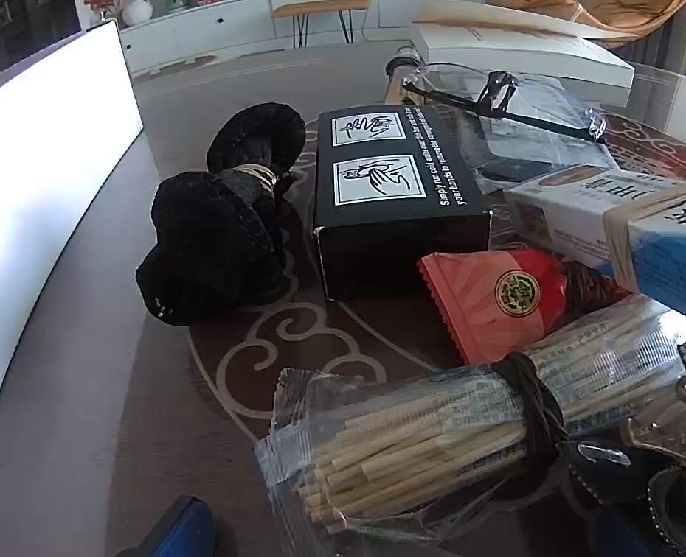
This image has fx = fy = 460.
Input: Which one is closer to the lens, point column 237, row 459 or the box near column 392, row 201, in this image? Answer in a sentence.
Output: That would be point column 237, row 459.
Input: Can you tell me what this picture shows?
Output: A cluttered tabletop holds a bundle of wooden sticks in clear plastic, a black box, a red packet, a tied black fabric item and other small things.
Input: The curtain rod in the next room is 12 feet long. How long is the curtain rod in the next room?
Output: 12 feet
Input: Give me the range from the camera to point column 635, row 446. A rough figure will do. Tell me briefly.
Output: Close to 82 mm.
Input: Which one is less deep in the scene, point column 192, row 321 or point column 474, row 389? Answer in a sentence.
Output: Point column 474, row 389 is the nearer one.
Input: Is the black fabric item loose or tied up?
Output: Tied up with a band
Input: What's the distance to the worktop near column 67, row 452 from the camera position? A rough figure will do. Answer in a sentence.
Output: The camera is 130 mm from the worktop near column 67, row 452.
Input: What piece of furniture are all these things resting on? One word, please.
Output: Table
